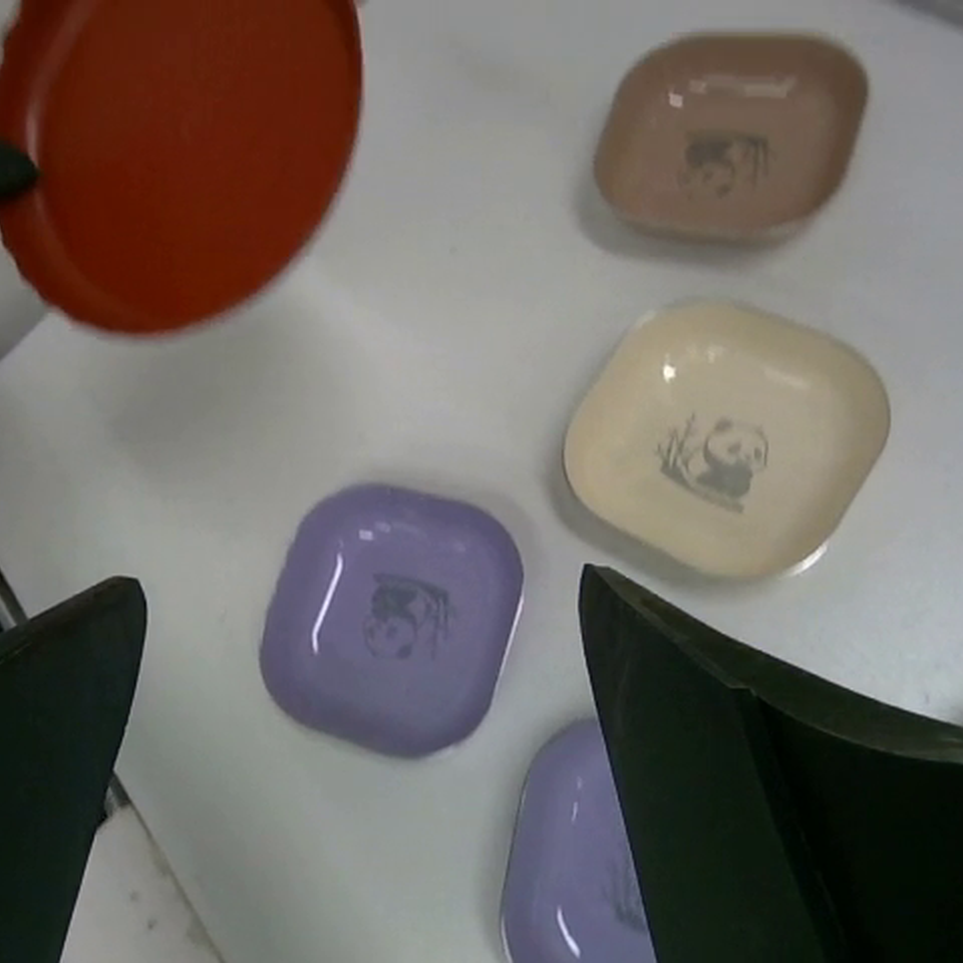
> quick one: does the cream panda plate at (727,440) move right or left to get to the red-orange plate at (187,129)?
Left.
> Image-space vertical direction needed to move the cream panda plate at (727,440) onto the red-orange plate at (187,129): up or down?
Up.
